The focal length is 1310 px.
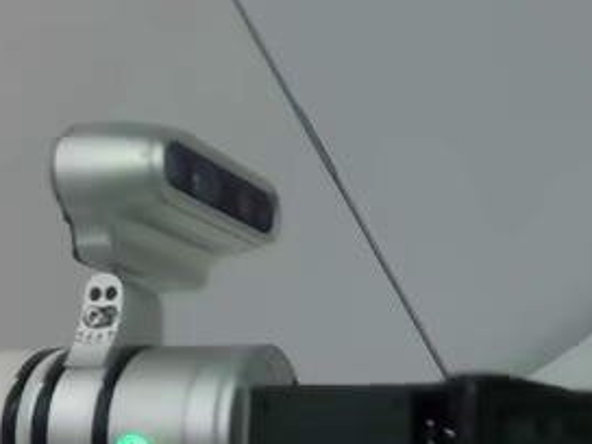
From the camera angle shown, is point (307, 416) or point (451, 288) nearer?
point (307, 416)

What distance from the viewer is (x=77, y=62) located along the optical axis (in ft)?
2.590

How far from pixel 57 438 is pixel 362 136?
0.464 metres

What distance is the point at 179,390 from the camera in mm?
405

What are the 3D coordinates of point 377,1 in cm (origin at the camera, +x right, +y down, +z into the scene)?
(5.2, -14.1, 84.1)

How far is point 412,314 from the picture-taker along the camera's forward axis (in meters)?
0.860

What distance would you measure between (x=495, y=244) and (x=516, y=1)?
0.162 meters

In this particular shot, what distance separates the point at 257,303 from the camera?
0.830 metres

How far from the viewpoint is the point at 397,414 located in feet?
1.270

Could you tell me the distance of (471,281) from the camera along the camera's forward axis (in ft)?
2.853

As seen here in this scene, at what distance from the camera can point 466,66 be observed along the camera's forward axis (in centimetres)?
86.0

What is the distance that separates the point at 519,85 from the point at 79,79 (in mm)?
287

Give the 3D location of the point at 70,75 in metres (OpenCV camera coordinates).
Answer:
(-0.132, -0.086, 0.789)

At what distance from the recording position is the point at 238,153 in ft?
2.684

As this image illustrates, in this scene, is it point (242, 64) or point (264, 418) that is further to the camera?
point (242, 64)

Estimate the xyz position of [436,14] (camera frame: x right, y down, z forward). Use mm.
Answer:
(91, -135, 852)

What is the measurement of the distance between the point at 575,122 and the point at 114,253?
52.1 cm

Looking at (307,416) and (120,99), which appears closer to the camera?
(307,416)

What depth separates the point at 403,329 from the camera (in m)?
0.858

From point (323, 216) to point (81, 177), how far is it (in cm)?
42.5

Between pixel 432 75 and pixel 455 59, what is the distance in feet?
0.064
